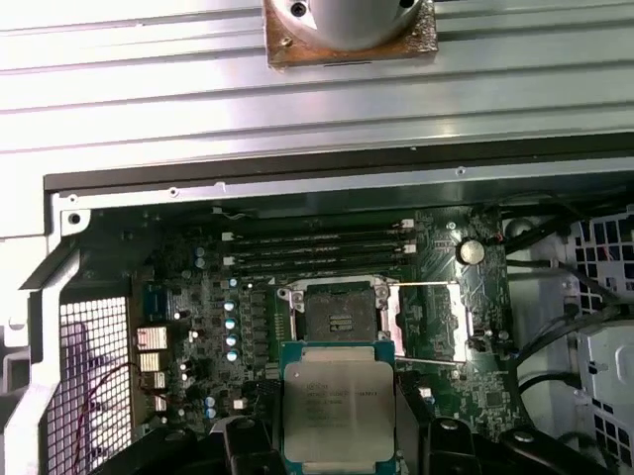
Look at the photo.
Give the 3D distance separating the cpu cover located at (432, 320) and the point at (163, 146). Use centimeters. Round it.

The vector from the cpu cover located at (432, 320) to the point at (163, 146) has a length of 29 centimetres.

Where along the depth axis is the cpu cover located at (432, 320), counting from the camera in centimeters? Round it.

From the lens, the cpu cover located at (432, 320) is about 33 centimetres away.

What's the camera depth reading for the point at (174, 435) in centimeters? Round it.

The estimated depth of the point at (174, 435) from the camera is 10 centimetres.

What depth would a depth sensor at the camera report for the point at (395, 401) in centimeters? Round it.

In camera coordinates, the point at (395, 401) has a depth of 15 centimetres.

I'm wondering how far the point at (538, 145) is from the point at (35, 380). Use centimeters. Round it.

As the crow flies, the point at (35, 380) to the point at (538, 145) is 27 centimetres.

